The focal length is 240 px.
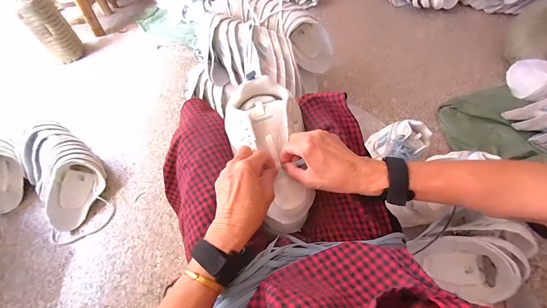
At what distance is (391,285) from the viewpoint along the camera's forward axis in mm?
267

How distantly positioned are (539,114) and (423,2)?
0.851 metres

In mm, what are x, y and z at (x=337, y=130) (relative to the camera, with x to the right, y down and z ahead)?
(108, -40, 408)

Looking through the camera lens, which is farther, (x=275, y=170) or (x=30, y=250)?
(x=30, y=250)

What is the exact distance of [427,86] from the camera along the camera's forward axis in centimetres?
105.5

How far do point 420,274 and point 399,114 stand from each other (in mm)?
873

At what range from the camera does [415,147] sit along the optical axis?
28.66 inches

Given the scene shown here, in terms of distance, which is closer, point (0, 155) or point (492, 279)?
point (492, 279)

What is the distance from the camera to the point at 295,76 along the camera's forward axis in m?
0.770

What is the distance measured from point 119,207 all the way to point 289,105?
0.752m

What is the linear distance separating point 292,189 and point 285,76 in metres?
0.466

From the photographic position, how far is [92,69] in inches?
51.03

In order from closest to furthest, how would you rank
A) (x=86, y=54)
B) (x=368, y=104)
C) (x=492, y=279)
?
1. (x=492, y=279)
2. (x=368, y=104)
3. (x=86, y=54)

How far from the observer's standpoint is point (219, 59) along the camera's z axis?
31.10 inches

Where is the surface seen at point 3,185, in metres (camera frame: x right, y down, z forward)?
(-0.907, 0.105, 0.811)

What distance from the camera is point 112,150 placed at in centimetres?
98.9

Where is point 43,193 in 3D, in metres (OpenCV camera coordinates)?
(-0.746, 0.128, 0.782)

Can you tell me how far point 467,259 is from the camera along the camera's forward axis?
2.129ft

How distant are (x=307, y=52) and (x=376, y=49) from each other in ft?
1.791

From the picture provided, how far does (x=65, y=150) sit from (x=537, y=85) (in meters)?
1.784

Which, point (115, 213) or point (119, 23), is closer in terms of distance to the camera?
point (115, 213)

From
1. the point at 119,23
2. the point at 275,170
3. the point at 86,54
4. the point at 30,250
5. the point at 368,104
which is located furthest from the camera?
the point at 119,23

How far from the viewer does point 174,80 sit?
118.8 centimetres
